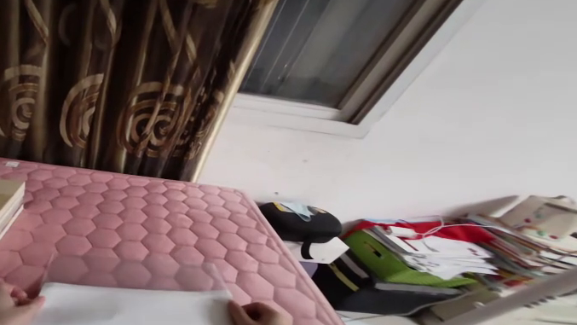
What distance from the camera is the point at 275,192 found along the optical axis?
1.247m

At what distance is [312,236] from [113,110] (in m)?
0.914

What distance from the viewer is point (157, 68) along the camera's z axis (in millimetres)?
645

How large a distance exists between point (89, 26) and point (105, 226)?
1.930 feet

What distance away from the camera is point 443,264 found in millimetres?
1486

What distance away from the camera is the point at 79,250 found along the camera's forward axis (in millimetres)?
374

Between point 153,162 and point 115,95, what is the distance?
26.7 cm

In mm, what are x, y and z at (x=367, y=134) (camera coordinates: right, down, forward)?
(233, -122, 1236)

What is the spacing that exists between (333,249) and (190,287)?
35.70 inches

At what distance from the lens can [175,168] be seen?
799 millimetres

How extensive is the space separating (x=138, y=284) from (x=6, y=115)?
62.2cm

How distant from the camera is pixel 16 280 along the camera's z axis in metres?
0.258

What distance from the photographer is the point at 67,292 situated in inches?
10.85

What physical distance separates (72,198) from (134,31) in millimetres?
532

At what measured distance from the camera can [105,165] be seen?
2.355 feet

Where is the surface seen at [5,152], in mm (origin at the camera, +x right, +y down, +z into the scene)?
(-730, -63, 514)

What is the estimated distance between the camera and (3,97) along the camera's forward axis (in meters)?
0.439

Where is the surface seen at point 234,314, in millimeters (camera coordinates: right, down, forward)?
(-59, 286, 383)
